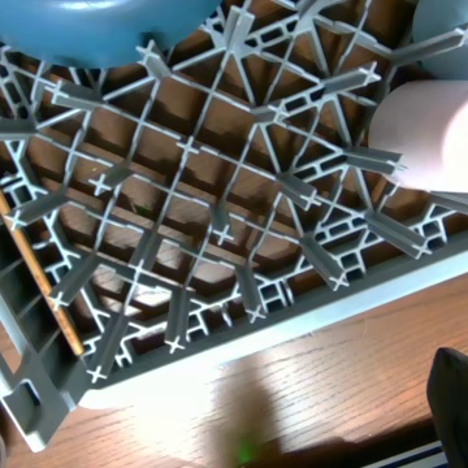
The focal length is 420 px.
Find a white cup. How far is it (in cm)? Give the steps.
Location: (466, 129)
Edge pixels: (458, 191), (460, 82)
Size in pixels = √((460 − 458)² + (191 − 82)²) = 109 px
True size ≈ 5.9 cm
Distance = focal length × true size / size in pixels = 420 × 5.9 / 109 = 22.7 cm
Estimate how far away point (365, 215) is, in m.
0.318
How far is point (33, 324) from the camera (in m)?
0.309
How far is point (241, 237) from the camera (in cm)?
33.6
